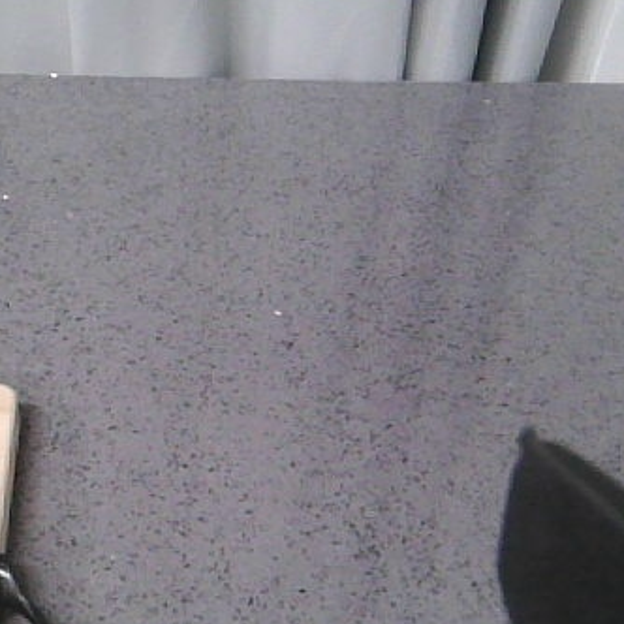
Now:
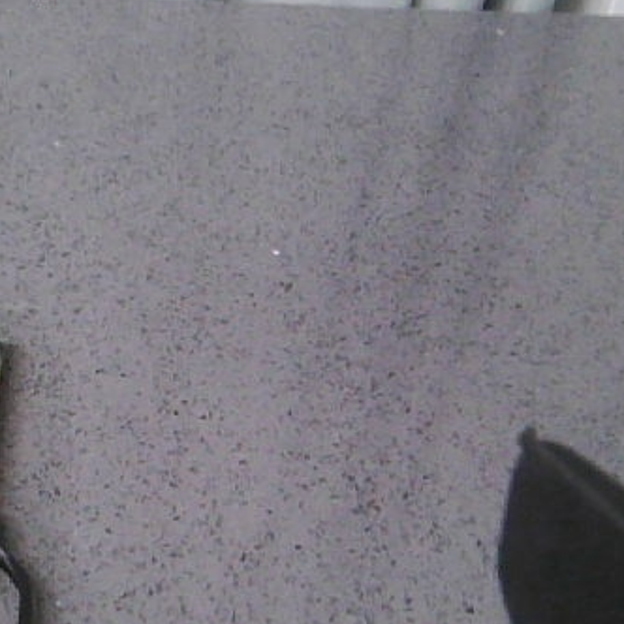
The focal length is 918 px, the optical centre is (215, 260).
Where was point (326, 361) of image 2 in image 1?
[326, 415]
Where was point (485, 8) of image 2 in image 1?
[473, 80]
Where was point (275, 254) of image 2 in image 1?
[277, 315]
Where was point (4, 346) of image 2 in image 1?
[23, 406]
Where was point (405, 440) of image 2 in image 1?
[403, 488]
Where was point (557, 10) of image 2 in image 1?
[541, 80]
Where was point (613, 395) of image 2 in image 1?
[601, 442]
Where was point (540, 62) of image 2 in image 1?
[525, 129]
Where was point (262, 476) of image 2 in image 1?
[267, 524]
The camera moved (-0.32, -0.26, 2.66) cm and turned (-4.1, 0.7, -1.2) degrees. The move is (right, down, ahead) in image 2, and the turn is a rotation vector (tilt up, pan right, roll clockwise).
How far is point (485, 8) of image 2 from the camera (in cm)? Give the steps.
Same point in image 1: (473, 80)
Lens distortion: small
With the camera's turn undone = (473, 80) rotated by (4.1, -0.7, 1.2) degrees = (470, 17)
Disparity in x = 470 - 485 = -15 px
Pixels from centre = 470 - 215 = 255 px
Depth = (focal length * move right - pixels from centre * move ahead) / disparity = (918 * (-0.32) - 255 * 2.66) / (-15) = (-293.76 - 678.3) / (-15) = -972.06 / (-15) = 64.8 cm
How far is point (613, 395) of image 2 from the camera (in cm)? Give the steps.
Same point in image 1: (601, 442)
Lens distortion: small
With the camera's turn undone = (601, 442) rotated by (4.1, -0.7, 1.2) degrees = (580, 382)
Disparity in x = 580 - 613 = -33 px
Pixels from centre = 580 - 215 = 365 px
Depth = (focal length * move right - pixels from centre * move ahead) / disparity = (918 * (-0.32) - 365 * 2.66) / (-33) = (-293.76 - 970.9) / (-33) = -1264.66 / (-33) = 38.3 cm
